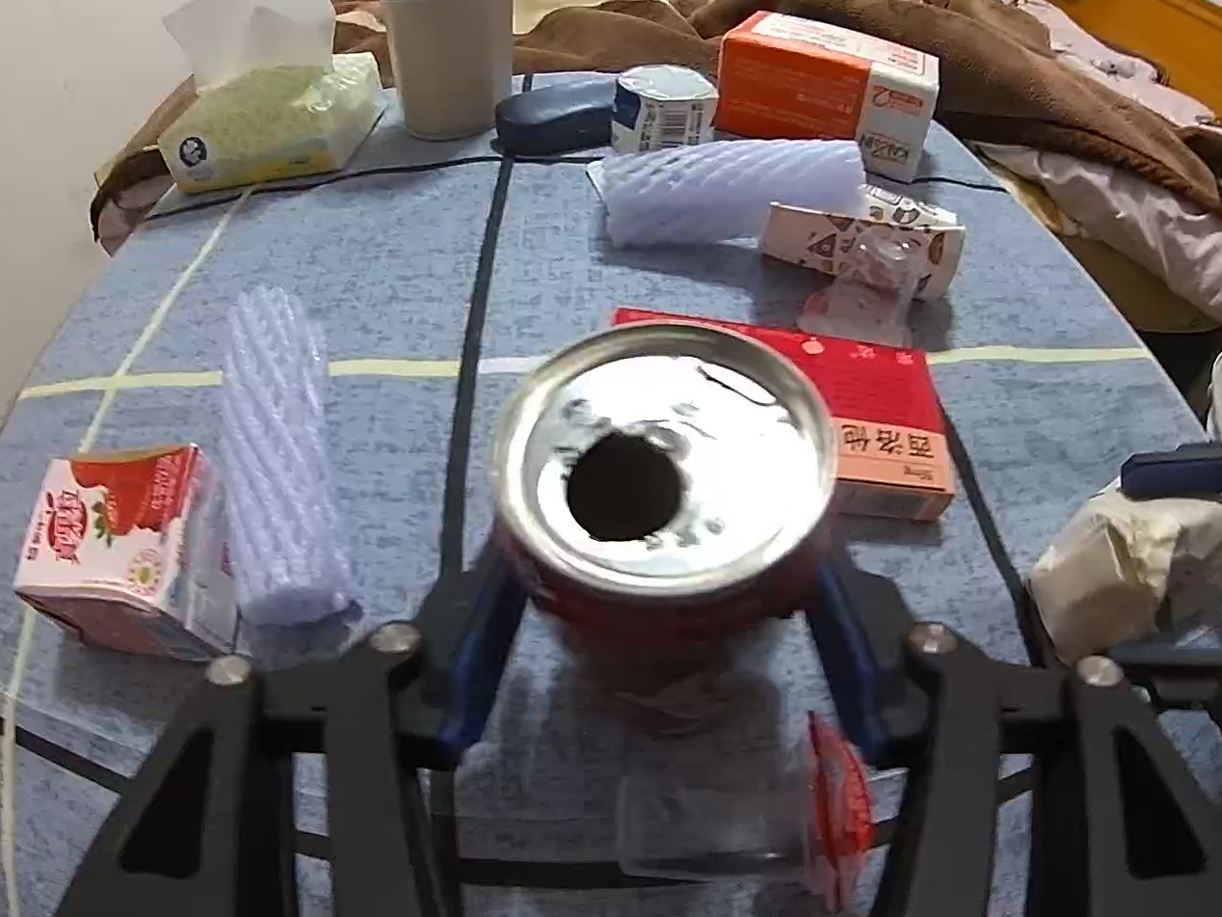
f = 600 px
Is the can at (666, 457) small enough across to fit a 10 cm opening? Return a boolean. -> True
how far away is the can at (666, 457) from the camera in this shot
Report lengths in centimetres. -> 8.5 cm
